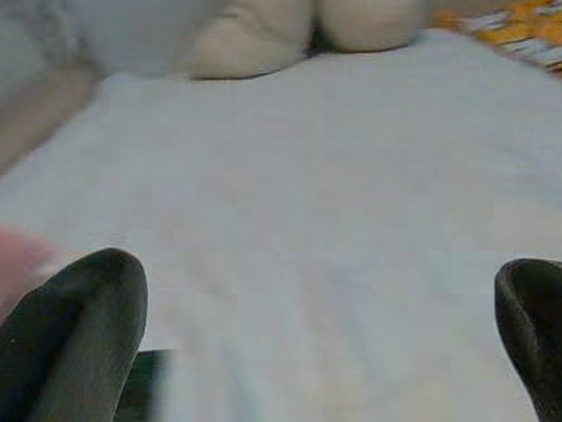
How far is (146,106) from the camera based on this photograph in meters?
0.946

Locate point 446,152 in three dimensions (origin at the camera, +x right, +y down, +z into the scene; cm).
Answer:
(17.7, -6.2, 58.3)

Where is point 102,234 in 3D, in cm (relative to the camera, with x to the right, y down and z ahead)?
(-17.6, 2.4, 53.4)

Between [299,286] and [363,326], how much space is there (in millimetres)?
68

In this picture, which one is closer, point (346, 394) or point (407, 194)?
point (346, 394)

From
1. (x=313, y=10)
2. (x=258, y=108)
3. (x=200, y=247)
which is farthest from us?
(x=313, y=10)

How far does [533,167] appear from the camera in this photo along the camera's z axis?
0.521 m

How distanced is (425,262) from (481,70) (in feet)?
1.736

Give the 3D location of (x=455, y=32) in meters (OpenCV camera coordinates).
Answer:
(0.345, -0.351, 1.080)

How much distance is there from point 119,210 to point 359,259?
0.283 metres

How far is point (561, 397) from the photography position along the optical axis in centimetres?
8.2

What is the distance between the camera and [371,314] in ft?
1.192

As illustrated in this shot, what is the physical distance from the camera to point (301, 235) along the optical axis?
0.475 meters

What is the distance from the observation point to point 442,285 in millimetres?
380

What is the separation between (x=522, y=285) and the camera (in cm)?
9.4

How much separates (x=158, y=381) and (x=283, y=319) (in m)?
0.092

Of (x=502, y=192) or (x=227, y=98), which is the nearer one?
(x=502, y=192)

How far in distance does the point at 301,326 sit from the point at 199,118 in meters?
0.549

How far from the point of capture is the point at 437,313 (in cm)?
35.4

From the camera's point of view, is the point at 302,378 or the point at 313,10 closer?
the point at 302,378

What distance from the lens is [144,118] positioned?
89.1cm

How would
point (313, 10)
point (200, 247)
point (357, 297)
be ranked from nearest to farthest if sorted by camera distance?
1. point (357, 297)
2. point (200, 247)
3. point (313, 10)

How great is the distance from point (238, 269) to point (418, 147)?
0.908 ft
